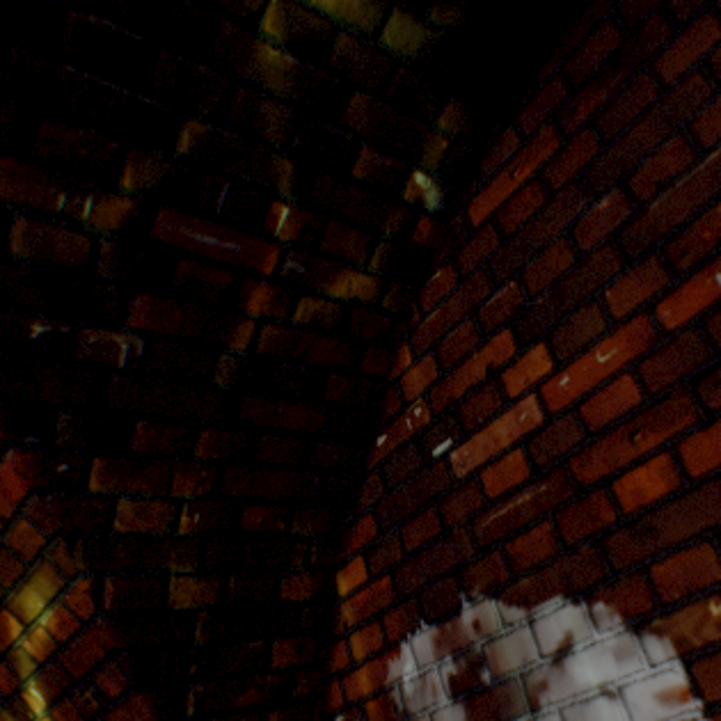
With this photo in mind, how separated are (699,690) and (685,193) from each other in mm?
938

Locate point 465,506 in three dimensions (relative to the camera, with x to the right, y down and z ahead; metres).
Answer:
(0.26, 0.36, 1.73)

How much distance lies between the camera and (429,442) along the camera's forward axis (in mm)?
1870

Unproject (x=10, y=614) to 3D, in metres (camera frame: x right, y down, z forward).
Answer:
(-0.88, 0.65, 1.90)

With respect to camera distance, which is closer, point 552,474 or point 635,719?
point 635,719

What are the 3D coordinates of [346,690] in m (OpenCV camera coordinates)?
(-0.03, 0.91, 1.96)

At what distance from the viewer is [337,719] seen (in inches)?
77.5

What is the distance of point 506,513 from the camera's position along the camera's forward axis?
163 centimetres

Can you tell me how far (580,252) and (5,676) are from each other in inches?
74.6

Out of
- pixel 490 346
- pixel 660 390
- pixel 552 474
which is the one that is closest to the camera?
pixel 660 390

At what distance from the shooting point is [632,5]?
5.26 ft

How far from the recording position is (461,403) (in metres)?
1.80

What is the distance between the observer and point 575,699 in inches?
55.1

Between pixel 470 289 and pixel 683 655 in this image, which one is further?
pixel 470 289

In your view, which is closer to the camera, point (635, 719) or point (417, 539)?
point (635, 719)

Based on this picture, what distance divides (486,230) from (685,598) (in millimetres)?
992

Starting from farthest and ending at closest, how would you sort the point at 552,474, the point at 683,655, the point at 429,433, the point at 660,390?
the point at 429,433, the point at 552,474, the point at 660,390, the point at 683,655

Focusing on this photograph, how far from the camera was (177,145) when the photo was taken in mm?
1540

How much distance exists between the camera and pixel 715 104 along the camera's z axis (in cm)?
140

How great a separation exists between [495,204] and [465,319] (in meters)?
0.29

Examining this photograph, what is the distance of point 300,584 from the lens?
201 cm

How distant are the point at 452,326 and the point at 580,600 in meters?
0.76

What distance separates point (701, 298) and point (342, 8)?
35.7 inches
